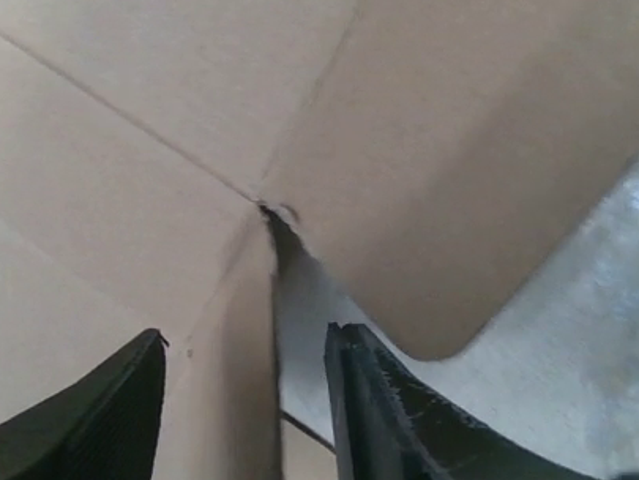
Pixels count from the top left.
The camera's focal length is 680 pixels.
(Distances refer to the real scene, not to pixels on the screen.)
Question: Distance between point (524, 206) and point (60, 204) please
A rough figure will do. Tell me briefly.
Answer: The distance is about 117 millimeters.

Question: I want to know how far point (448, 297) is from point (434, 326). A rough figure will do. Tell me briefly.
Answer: 9 millimeters

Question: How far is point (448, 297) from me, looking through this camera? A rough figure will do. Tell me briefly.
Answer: It's 153 millimeters away.

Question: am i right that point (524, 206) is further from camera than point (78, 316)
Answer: nope

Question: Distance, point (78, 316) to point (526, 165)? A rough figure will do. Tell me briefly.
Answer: Roughly 132 millimeters in a straight line.

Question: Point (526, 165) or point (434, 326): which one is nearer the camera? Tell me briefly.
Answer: Point (526, 165) is nearer the lens.

